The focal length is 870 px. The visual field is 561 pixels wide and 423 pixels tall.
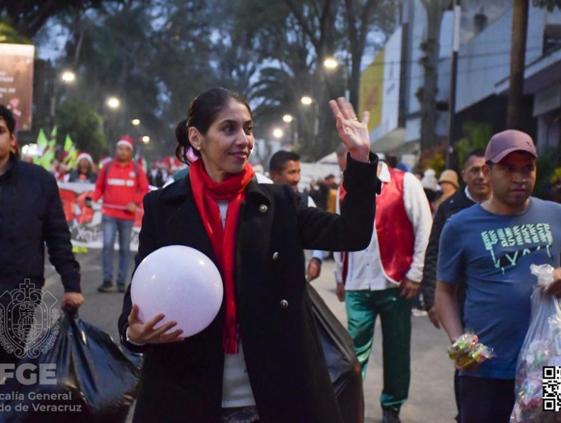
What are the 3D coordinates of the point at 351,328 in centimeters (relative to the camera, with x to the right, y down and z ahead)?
(47, 78, 583)

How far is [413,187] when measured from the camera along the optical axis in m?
5.87

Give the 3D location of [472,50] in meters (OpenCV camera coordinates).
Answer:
(5.80, -4.84, 26.36)

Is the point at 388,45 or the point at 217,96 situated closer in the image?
the point at 217,96

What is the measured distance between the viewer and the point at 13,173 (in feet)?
14.0

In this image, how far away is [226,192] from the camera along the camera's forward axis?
2.81 metres

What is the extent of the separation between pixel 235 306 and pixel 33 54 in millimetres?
11392

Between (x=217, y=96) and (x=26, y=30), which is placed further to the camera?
(x=26, y=30)

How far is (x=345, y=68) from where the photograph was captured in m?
47.8

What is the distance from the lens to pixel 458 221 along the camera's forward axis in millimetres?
3828

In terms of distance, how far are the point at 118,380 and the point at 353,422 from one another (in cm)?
115

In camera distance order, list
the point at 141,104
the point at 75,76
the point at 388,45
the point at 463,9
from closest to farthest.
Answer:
the point at 463,9 < the point at 388,45 < the point at 75,76 < the point at 141,104

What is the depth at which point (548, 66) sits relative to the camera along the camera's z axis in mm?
15641

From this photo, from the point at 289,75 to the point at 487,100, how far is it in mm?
28333

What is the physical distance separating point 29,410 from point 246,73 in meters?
66.1

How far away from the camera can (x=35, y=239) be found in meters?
4.30

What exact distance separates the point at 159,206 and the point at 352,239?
0.65 m

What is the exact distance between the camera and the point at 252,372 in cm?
267

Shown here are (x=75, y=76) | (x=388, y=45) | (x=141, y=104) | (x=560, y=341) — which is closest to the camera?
(x=560, y=341)

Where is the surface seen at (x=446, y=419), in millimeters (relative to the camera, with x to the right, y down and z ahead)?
(1140, 1427, 5992)

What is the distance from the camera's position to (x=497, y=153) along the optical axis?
3.67 m

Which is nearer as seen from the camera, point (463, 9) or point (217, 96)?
point (217, 96)

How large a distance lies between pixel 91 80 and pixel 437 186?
4731 cm
